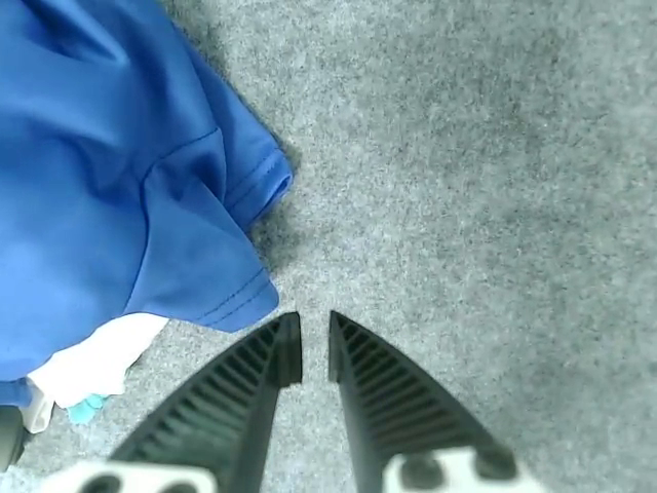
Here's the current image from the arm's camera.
Query: Can you tell if the point at x=332, y=401 is closer to the camera than the point at x=588, y=43?
(A) No
(B) Yes
Result: A
Query: Please tell me the depth of the point at x=515, y=430 as seen from the camera.
(A) 254mm
(B) 140mm
Result: A
Query: How much deeper does the point at x=272, y=175 sit in the image than the point at x=133, y=164?
(A) 95mm
(B) 64mm
(C) 42mm
Result: C
Query: camera to the point at x=468, y=186 distance pls
(A) 154mm
(B) 486mm
(C) 331mm
(D) 226mm
Result: D
Query: How far away from the viewer does the point at x=478, y=165 sit?
(A) 68mm
(B) 123mm
(C) 38mm
(D) 224mm
Result: D
